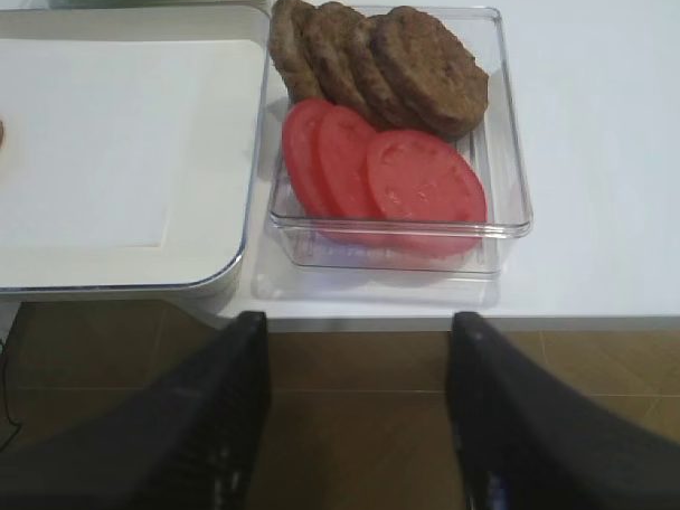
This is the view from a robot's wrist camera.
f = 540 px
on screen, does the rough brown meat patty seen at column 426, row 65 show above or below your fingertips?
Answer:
above
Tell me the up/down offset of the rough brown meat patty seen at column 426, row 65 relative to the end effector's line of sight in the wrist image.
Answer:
4.3 cm up
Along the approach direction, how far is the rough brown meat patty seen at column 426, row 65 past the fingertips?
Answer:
25.2 cm
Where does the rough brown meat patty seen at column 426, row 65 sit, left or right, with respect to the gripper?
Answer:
right
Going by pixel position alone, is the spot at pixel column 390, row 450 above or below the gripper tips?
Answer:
below
